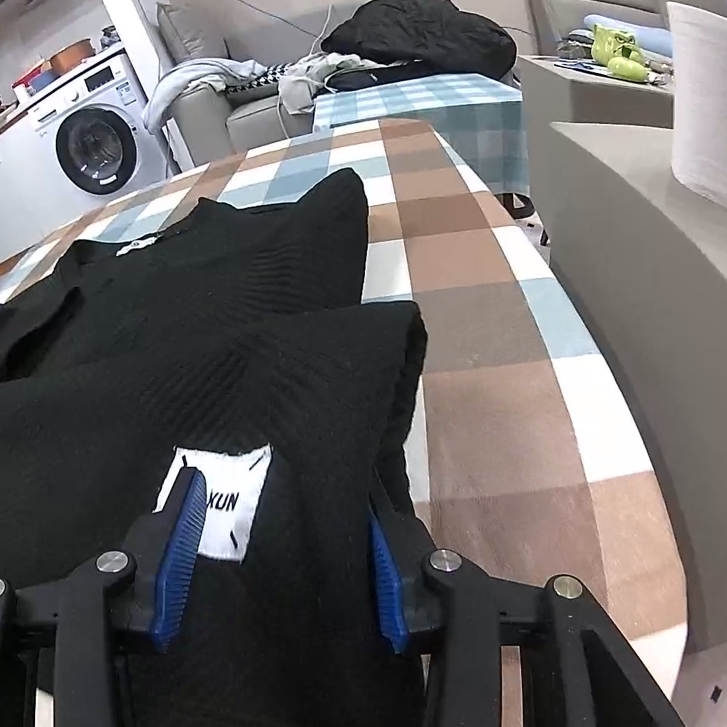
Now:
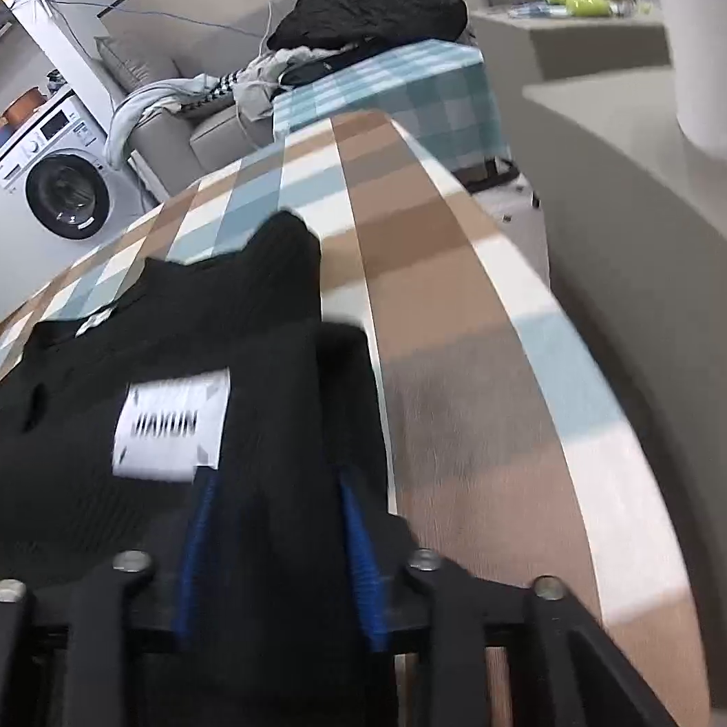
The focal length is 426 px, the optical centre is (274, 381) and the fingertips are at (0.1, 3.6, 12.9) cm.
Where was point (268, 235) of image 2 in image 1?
[329, 187]
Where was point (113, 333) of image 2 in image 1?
[157, 254]
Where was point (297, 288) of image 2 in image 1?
[350, 231]
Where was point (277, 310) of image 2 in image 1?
[333, 244]
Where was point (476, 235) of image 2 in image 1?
[497, 224]
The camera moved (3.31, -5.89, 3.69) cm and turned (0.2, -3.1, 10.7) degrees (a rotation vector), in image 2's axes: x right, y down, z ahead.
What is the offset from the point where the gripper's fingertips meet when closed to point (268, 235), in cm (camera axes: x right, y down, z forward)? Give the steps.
Same point in image 1: (329, 187)
Lens distortion: too large to triangulate
Depth by eye ≈ 24.9 cm
Right of the camera ≈ -0.4 cm
Down from the camera ≈ -8.9 cm
From the fingertips = (right, down, depth) - fingertips = (-0.4, -8.9, 24.9) - (0.1, 3.6, 12.9) = (-0.5, -12.5, 12.0) cm
Is that point where the fingertips would close? no
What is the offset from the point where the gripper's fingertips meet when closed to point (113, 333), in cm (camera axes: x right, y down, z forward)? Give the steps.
Same point in image 1: (157, 254)
Lens distortion: too large to triangulate
Depth by eye ≈ 34.4 cm
Right of the camera ≈ -13.8 cm
Down from the camera ≈ -4.1 cm
From the fingertips = (right, down, depth) - fingertips = (-13.8, -4.1, 34.4) - (0.1, 3.6, 12.9) = (-13.9, -7.7, 21.5) cm
Is that point where the fingertips would close? no
